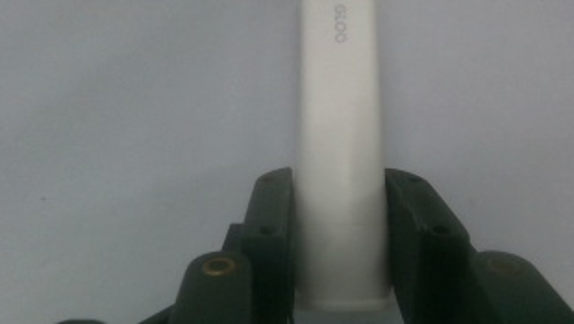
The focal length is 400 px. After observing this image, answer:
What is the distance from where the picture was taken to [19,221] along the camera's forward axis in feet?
0.377

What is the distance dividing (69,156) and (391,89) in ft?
0.317

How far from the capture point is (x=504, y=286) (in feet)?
0.203

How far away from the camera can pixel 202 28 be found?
4.91 inches

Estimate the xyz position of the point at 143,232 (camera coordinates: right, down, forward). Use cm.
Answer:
(-4.1, 2.0, 11.5)

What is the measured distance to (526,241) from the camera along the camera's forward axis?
11.4cm

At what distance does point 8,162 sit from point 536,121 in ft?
0.513

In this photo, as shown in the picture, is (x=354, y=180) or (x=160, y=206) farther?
(x=160, y=206)

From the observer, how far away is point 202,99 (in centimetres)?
12.1

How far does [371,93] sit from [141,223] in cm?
7.3

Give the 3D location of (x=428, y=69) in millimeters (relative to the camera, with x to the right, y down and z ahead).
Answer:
(43, -28, 122)

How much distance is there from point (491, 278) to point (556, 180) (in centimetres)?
7.2

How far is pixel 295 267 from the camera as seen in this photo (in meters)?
0.086

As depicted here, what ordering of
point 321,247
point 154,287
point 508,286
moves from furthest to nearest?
1. point 154,287
2. point 321,247
3. point 508,286

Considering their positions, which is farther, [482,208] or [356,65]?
[482,208]

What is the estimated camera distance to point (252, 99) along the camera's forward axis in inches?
4.76

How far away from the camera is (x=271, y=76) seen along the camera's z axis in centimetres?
12.2

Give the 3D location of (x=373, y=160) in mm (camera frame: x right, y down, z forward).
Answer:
(19, 0, 89)

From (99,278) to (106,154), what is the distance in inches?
1.39

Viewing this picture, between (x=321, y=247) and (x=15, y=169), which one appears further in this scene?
(x=15, y=169)

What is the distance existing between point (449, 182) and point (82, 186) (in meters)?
0.106

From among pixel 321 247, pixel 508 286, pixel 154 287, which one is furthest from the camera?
pixel 154 287

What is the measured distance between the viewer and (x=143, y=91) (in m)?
0.121
